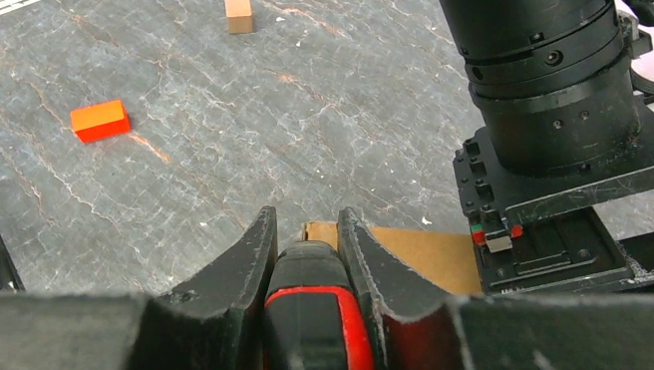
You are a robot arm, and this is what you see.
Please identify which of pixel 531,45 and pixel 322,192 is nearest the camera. Pixel 531,45.
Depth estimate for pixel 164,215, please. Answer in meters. 0.424 m.
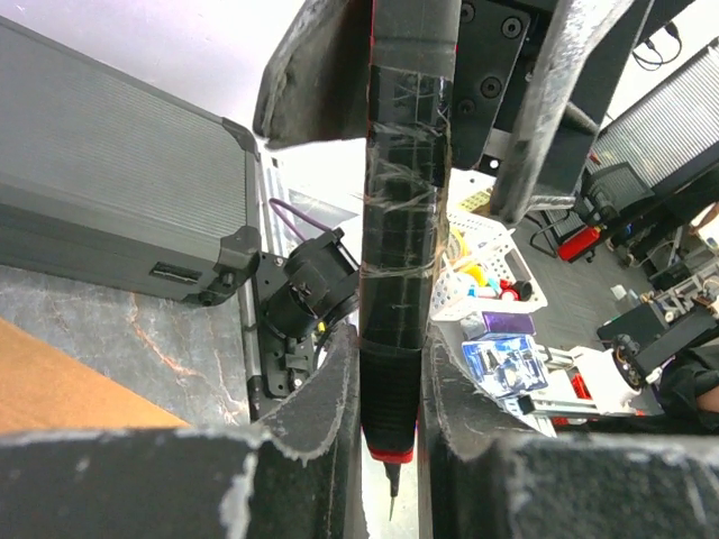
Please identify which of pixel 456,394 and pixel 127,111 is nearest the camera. Pixel 456,394.
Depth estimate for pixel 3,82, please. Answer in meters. 0.429 m.
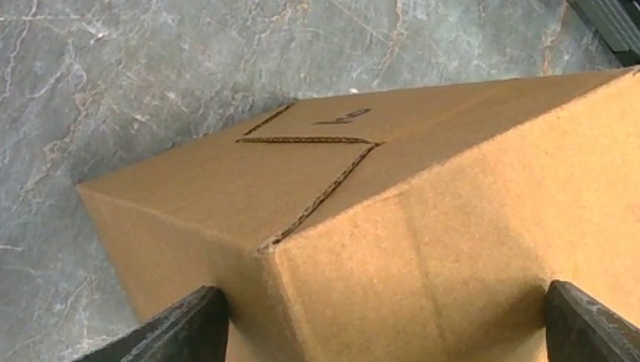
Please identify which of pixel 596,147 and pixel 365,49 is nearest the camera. Pixel 596,147.
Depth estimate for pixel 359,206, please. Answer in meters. 0.117 m.
